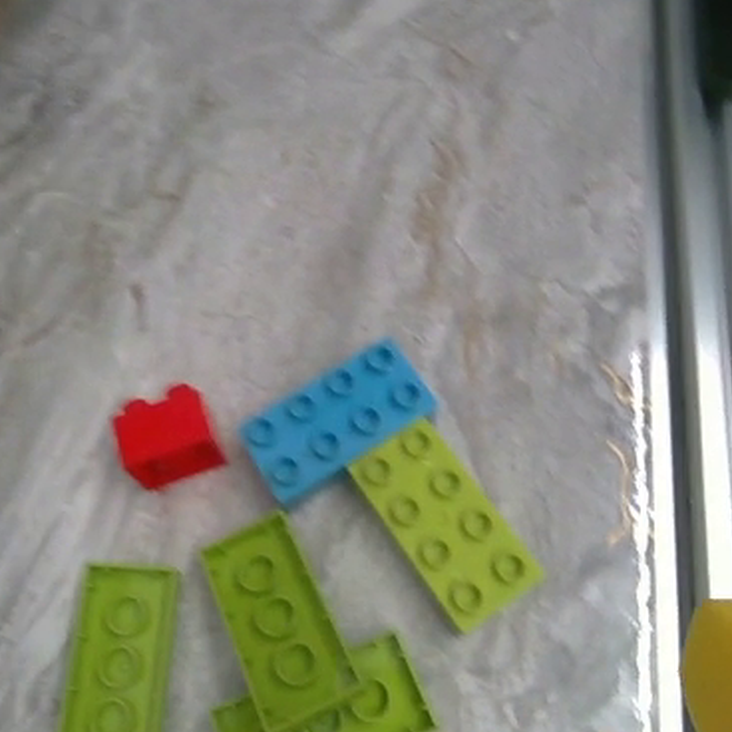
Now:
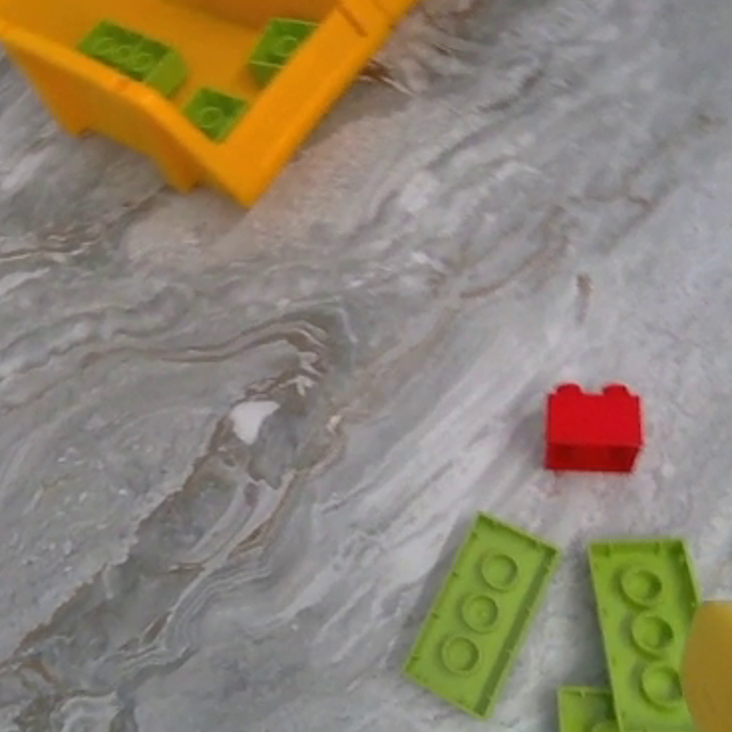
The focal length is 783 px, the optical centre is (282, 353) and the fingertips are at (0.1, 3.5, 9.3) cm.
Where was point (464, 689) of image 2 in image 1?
out of view
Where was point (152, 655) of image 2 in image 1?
out of view
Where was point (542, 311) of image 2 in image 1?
[105, 333]
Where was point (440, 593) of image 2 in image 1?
[74, 665]
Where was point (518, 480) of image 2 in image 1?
[126, 512]
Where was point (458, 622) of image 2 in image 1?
[99, 687]
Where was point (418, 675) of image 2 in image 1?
out of view
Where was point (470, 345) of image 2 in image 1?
[44, 391]
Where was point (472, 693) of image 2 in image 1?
out of view
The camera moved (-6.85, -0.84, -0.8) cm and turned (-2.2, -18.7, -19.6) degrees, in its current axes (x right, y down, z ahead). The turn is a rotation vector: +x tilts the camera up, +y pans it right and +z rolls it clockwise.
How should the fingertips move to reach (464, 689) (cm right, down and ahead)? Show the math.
Same point in image 1: out of view, so can't triangulate
Estimated depth ≈ 26.4 cm
Right of the camera = (x − centre x) × depth / focal length = (464 − 282) × 26.4 / 783 = 6.1 cm
Down from the camera = (y − centre y) × depth / focal length = (689 − 353) × 26.4 / 783 = 11.3 cm
From the fingertips = (right, down, depth) − fingertips = (6.1, 11.3, 26.4) − (0.1, 3.5, 9.3) = (6.0, 7.8, 17.1) cm
Is that point where the fingertips would close? no
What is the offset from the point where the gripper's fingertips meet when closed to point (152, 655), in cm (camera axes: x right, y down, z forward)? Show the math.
Same point in image 1: out of view, so can't triangulate
Estimated depth ≈ 30.6 cm
Right of the camera = (x − centre x) × depth / focal length = (152 − 282) × 30.6 / 783 = -5.1 cm
Down from the camera = (y − centre y) × depth / focal length = (655 − 353) × 30.6 / 783 = 11.8 cm
From the fingertips = (right, down, depth) − fingertips = (-5.1, 11.8, 30.6) − (0.1, 3.5, 9.3) = (-5.2, 8.3, 21.3) cm
Is that point where the fingertips would close? no
